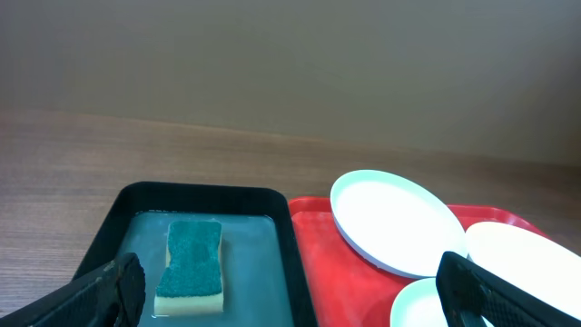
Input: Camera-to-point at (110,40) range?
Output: 50.2 cm.
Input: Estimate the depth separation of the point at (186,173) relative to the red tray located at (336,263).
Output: 10.6 cm.
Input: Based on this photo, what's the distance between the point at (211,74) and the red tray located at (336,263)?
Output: 40.8 cm.
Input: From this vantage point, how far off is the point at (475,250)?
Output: 38.1 cm.
